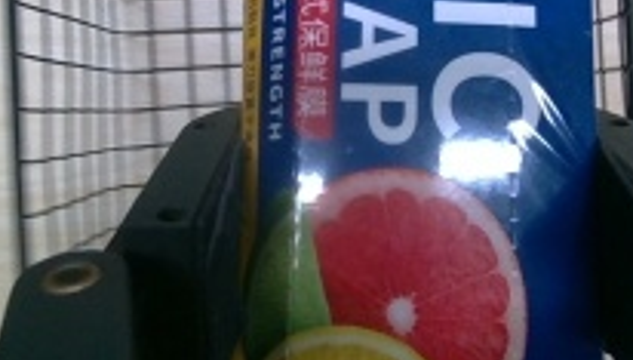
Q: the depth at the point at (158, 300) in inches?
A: approx. 3.0 inches
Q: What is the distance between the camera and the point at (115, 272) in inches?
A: approx. 2.8 inches
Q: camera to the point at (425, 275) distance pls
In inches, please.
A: approx. 3.3 inches
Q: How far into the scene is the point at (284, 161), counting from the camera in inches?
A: approx. 3.4 inches
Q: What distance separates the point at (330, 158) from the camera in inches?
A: approx. 3.3 inches
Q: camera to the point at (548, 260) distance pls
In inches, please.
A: approx. 3.3 inches
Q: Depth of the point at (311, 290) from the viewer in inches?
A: approx. 3.3 inches
